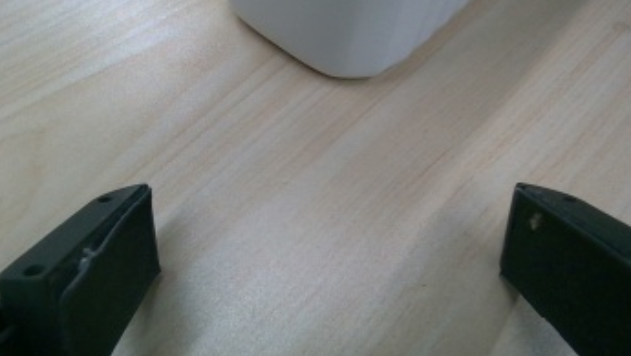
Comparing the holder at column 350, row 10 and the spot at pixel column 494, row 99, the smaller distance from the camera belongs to the holder at column 350, row 10.
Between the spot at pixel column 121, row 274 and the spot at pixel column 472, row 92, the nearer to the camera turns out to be the spot at pixel column 121, row 274.
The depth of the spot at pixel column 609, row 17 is 16.3 centimetres.
